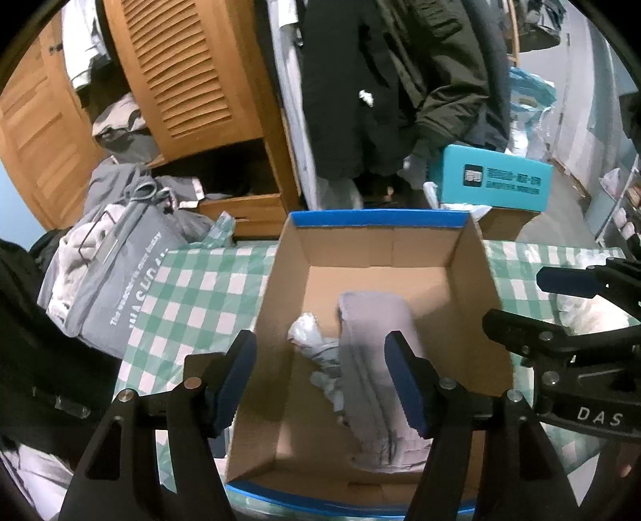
the open cardboard box at (473, 281) or the grey fabric bag at (120, 273) in front:
the open cardboard box
line length the green checked cloth at (192, 289) to the open cardboard box at (473, 281):
43.5 centimeters
the teal box at (493, 180) range from camera:
43.4 centimeters
camera distance the wooden wardrobe at (192, 80) minus the folded grey garment at (377, 345):
20.2 centimeters
